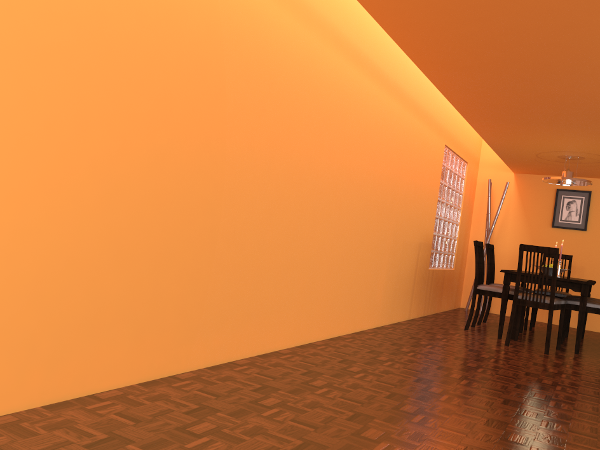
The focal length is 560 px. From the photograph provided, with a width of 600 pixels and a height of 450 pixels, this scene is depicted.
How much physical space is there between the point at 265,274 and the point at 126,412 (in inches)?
46.8

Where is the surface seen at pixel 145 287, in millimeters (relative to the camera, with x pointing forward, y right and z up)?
(2136, -590, -239)

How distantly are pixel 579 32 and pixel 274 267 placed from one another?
1.81m

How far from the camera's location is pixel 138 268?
6.87 ft

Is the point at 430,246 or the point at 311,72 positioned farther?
the point at 430,246

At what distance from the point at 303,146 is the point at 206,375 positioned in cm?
135

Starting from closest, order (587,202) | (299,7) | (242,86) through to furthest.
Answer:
(242,86)
(299,7)
(587,202)

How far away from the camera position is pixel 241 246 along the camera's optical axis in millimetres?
2672

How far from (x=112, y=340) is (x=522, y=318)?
4.33 m

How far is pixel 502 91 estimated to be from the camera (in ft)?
11.8

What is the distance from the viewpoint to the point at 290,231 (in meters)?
3.07

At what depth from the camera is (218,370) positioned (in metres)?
2.51

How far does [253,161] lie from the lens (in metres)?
2.68

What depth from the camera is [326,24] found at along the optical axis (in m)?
3.17

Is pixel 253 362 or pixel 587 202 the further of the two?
pixel 587 202

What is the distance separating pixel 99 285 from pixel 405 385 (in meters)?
1.53

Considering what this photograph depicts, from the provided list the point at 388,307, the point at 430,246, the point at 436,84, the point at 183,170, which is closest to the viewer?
the point at 183,170

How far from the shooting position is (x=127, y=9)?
1.92 metres

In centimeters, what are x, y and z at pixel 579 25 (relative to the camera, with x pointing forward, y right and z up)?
(248, 122, 87)

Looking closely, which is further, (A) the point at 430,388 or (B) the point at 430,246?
(B) the point at 430,246

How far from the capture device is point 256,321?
2.87 metres

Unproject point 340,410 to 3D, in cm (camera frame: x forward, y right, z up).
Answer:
(217, 16, -71)

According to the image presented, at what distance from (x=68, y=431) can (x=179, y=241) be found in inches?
34.3
